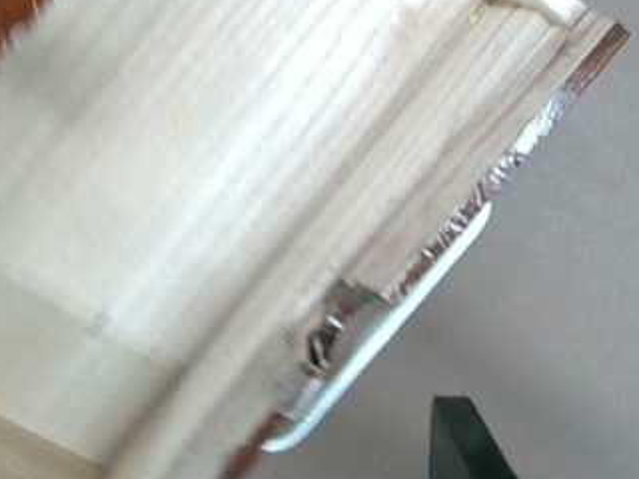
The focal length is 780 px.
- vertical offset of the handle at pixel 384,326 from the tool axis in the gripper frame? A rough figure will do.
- Down 3 cm.
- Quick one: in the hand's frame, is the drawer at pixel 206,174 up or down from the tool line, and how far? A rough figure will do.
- Up 3 cm.
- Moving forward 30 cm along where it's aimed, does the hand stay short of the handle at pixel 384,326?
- No.
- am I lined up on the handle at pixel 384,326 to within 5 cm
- No.
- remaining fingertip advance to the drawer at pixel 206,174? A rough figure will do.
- 19 cm.
